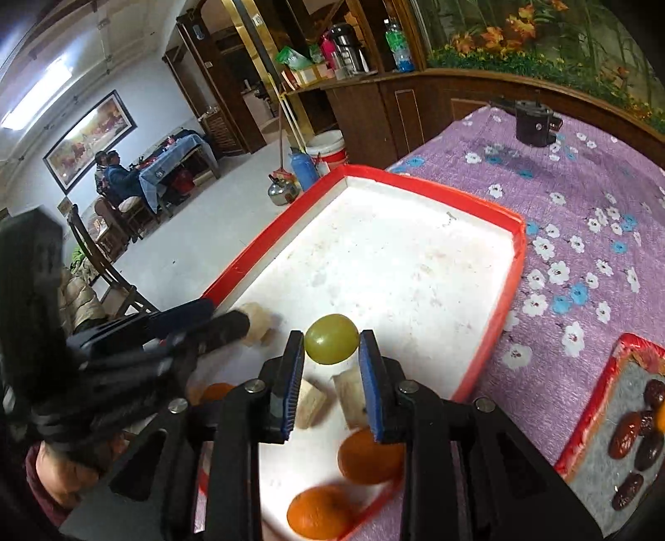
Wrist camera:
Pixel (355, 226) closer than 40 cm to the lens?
yes

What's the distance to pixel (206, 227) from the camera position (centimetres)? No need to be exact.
217 cm

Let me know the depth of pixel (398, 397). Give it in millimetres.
74 mm

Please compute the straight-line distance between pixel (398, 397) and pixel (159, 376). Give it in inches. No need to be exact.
4 in

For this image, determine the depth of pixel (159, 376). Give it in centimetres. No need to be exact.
8 cm

